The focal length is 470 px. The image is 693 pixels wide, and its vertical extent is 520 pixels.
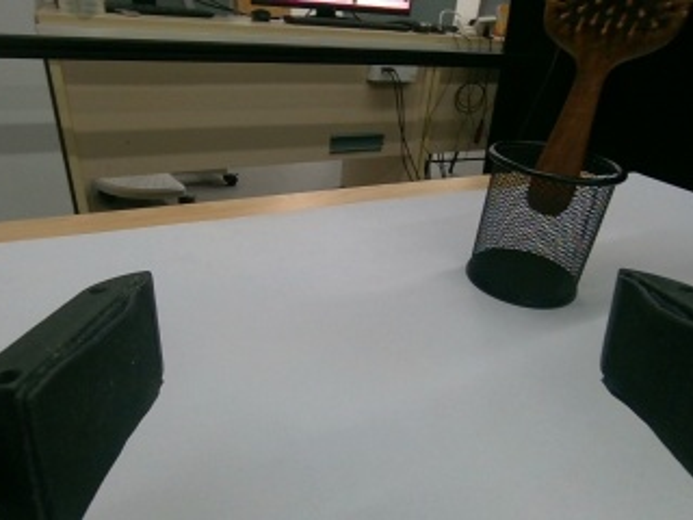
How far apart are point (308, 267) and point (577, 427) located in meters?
0.21

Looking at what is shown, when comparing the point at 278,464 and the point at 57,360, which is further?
the point at 278,464

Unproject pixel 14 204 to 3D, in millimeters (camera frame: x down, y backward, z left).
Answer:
(-147, -1210, 885)

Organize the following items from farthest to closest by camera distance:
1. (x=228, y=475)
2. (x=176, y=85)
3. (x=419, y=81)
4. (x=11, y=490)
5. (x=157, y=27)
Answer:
(x=419, y=81) > (x=176, y=85) > (x=157, y=27) > (x=228, y=475) > (x=11, y=490)

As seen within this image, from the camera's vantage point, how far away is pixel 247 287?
1.086 feet

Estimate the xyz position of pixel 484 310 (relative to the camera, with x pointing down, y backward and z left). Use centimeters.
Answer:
(3.5, -33.0, -9.5)

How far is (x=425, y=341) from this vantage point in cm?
29.3

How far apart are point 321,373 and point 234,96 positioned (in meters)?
1.30

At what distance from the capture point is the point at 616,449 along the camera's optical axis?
0.753 ft

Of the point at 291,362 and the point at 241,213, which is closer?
the point at 291,362

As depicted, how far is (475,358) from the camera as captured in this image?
0.28 meters

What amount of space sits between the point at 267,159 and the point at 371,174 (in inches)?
22.33

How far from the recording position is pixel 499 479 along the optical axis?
20.9cm

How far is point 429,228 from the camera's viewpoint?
1.482 ft

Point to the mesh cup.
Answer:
[540, 228]

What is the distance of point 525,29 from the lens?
1.35 meters

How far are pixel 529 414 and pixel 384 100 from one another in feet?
4.94

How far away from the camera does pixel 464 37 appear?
1.54m

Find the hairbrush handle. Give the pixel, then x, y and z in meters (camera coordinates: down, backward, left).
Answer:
(572, 120), at (-0.093, -0.319, -0.151)
